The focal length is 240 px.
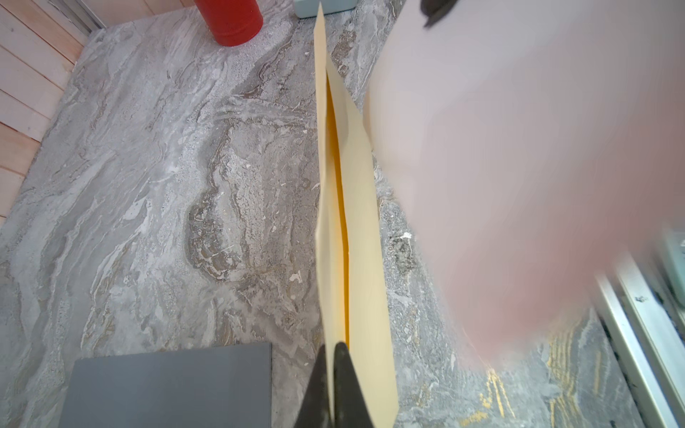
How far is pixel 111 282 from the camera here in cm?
28.4

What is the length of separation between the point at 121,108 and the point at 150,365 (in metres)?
0.381

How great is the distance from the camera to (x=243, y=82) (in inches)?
14.52

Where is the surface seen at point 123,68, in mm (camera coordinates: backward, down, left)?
(-433, -255, 383)

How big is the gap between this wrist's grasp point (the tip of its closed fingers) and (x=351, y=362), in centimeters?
1.5

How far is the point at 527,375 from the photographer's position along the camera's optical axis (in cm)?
19.5

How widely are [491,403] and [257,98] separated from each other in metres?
0.420

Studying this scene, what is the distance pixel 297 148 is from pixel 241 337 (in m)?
0.212

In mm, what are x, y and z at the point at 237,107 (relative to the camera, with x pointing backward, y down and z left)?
(-352, -153, 145)

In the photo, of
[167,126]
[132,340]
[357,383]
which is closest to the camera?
[357,383]

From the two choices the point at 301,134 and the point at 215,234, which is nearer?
the point at 215,234

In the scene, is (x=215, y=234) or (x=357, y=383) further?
(x=215, y=234)

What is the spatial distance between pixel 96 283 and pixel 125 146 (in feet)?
0.624

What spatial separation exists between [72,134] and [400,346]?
569 mm

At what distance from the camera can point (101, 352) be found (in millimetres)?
256

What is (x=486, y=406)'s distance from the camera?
0.630 feet

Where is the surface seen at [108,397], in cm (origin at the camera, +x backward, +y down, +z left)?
(-23.9, 16.7, 22.7)

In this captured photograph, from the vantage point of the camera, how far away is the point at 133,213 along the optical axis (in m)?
0.314

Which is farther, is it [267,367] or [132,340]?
[132,340]

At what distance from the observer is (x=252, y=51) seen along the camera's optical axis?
392 millimetres

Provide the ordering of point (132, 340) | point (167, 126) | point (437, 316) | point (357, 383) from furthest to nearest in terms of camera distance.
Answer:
point (167, 126), point (132, 340), point (437, 316), point (357, 383)

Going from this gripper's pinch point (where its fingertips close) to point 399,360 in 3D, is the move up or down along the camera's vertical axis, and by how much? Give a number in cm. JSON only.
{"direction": "down", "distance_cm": 6.7}

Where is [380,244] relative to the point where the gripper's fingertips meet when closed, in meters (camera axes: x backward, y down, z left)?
(-0.154, -0.025, -0.046)

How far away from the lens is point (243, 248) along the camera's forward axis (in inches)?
10.73

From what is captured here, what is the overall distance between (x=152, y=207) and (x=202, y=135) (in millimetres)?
113

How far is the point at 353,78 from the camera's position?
337 mm

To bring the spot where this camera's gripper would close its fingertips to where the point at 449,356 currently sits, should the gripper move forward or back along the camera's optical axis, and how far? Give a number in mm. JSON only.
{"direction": "forward", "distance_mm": 112}
